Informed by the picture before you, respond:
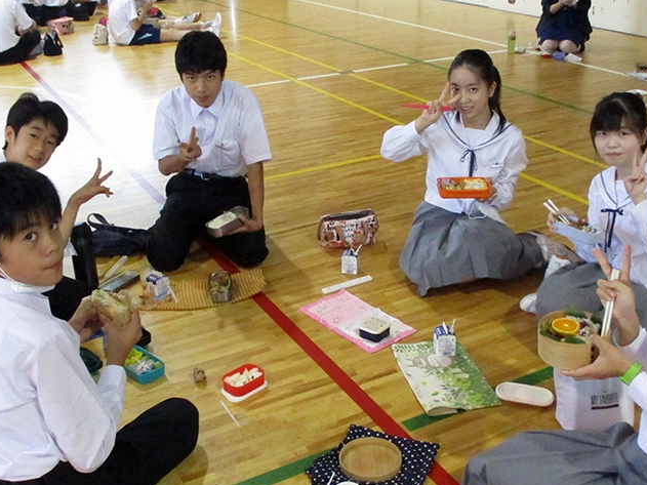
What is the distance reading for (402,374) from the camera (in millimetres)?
3173

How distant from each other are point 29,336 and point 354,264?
90.8 inches

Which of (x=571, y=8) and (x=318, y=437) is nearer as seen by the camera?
(x=318, y=437)

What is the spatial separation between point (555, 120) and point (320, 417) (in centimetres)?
457

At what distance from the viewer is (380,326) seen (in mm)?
3412

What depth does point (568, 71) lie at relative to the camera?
27.3 ft

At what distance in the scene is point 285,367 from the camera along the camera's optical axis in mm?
3261

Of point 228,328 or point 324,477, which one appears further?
point 228,328

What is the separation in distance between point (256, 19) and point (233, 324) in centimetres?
1006

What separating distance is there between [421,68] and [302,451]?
6.69 m

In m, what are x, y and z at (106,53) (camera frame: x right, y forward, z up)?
(-3.20, 10.74, 2.77)

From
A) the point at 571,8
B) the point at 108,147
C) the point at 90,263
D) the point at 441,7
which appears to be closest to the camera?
the point at 90,263

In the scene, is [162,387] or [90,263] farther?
[90,263]

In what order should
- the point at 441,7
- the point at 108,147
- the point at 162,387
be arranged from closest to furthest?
1. the point at 162,387
2. the point at 108,147
3. the point at 441,7

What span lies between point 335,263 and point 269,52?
21.2 ft

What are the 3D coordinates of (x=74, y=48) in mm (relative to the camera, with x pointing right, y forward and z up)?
(-3857, 11318, 2996)

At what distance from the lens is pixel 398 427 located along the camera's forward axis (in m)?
2.85

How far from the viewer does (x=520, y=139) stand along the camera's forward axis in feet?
12.6

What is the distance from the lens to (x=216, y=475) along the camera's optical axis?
2.64 m

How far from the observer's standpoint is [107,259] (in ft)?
14.2

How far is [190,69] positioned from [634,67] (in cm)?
631

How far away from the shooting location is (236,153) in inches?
170

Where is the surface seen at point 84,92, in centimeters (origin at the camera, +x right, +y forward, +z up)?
(-274, 837, 172)
